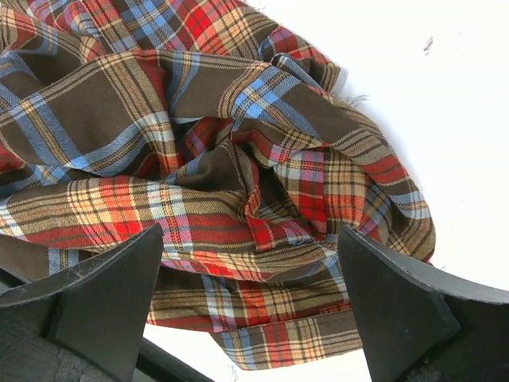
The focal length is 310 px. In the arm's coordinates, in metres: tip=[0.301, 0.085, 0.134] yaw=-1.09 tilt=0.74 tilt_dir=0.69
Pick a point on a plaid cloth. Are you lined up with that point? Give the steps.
Plaid cloth: at (186, 115)
Spot straight below the gripper: (271, 203)
Error right in the image: about -0.055 m
Error up in the image: about 0.064 m
Image right, in the arm's axes = (cos(yaw), sin(yaw)) = (cos(-1.09), sin(-1.09)) = (0.462, -0.887)
Image up, in the arm's axes = (-sin(yaw), cos(yaw)) = (0.887, 0.462)
Move = error right * image right + error up * image up = -0.055 * (0.462, -0.887) + 0.064 * (0.887, 0.462) = (0.031, 0.078) m
Target = tip + move = (0.301, 0.085) + (0.031, 0.078) = (0.332, 0.163) m
Distance to move = sqrt(0.031^2 + 0.078^2) = 0.084 m
Lined up (within 0.02 m)? 0.084 >= 0.02, so no
